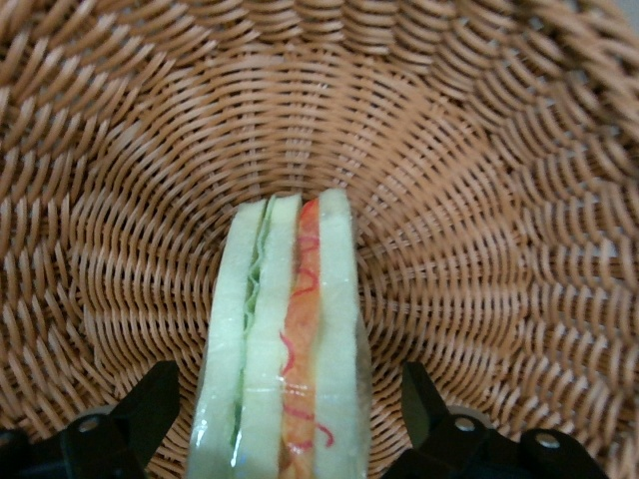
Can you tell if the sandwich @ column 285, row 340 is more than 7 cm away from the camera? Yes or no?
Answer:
yes
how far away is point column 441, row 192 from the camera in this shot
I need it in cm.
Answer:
~17 cm
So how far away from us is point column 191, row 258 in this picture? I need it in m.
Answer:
~0.18 m
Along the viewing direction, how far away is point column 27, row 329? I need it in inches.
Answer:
~7 in
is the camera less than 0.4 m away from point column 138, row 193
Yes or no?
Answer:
yes
